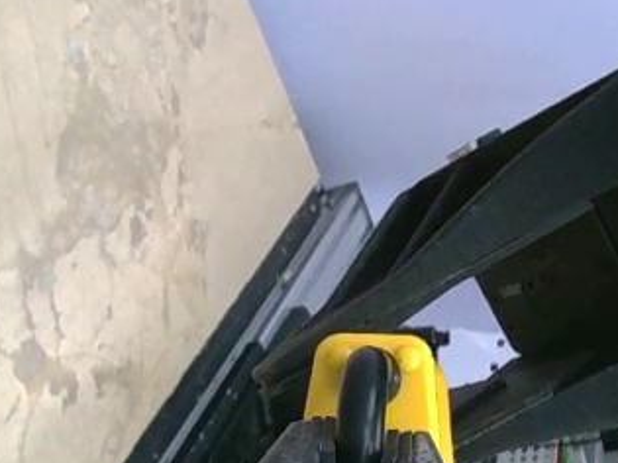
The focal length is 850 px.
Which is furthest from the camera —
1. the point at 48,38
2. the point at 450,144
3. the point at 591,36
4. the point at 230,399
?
the point at 450,144

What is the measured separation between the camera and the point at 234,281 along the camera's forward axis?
652 millimetres

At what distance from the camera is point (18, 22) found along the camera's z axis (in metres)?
0.51

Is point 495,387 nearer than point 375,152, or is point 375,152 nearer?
point 495,387

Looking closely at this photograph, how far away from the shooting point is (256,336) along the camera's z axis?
65.9cm

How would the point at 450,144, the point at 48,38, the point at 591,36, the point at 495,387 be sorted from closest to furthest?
the point at 495,387, the point at 48,38, the point at 591,36, the point at 450,144

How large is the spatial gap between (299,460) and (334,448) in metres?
0.01

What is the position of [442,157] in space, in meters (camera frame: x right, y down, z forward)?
(0.133, -0.071, 0.827)

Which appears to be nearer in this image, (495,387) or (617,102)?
(617,102)

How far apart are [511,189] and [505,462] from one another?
95.4cm

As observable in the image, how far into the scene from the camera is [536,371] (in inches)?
8.11

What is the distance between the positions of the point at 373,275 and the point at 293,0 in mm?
614

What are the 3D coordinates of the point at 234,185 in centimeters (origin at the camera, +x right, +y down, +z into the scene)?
(-5.6, -3.5, 68.0)

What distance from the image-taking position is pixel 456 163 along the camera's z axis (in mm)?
233

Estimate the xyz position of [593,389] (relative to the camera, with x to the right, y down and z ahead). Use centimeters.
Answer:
(6.5, 3.6, 18.6)

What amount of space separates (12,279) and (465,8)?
46.4 centimetres

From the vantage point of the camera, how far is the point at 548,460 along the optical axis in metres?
1.04

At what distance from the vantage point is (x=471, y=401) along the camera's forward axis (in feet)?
0.68

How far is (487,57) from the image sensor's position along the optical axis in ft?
2.50

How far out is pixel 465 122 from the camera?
2.622 feet

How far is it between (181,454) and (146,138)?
21.1 centimetres

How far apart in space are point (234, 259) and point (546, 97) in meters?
0.33
